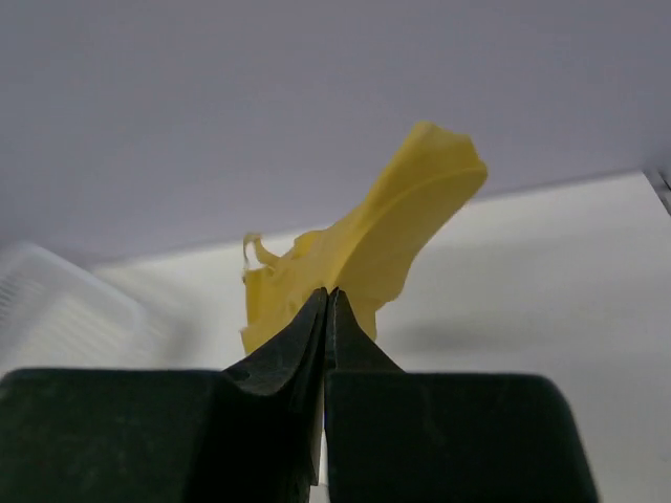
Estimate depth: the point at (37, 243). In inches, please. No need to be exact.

Looks like 27 in.

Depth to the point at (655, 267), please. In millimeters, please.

519 mm from the camera.

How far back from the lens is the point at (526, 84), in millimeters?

Estimated at 473 mm.

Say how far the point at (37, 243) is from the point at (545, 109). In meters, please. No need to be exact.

I'd say 0.81 m.

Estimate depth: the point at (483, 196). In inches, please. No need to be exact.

That's 25 in.

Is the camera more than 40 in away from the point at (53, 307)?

no

